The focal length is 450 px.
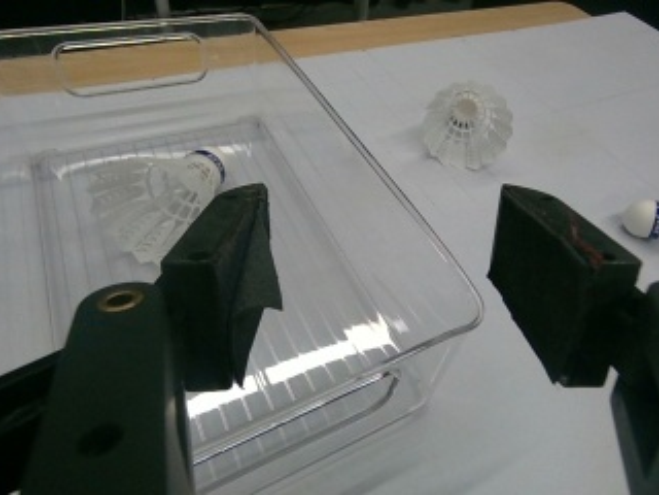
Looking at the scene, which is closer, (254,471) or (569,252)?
(569,252)

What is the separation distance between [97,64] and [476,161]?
0.346 metres

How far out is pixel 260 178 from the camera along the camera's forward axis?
12.02 inches

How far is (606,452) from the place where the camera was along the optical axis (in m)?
0.200

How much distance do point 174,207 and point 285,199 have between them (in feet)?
0.222

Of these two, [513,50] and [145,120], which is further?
[513,50]

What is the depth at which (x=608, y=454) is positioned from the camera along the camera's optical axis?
0.199m

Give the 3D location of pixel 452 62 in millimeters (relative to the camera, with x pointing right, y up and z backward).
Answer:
(123, 185, -440)

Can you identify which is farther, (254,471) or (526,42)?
(526,42)

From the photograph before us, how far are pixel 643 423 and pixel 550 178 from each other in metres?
0.304

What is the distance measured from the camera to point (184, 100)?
36.0cm

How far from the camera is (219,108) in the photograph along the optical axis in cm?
35.6

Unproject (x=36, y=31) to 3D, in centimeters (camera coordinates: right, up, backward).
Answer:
(-16.2, 11.9, -25.8)

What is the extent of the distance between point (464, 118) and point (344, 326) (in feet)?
0.599

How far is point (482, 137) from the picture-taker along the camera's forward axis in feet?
1.058

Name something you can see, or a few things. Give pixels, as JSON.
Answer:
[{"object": "clear plastic tray", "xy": [419, 256]}]

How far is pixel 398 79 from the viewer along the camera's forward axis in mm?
409

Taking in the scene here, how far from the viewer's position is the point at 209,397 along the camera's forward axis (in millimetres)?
206
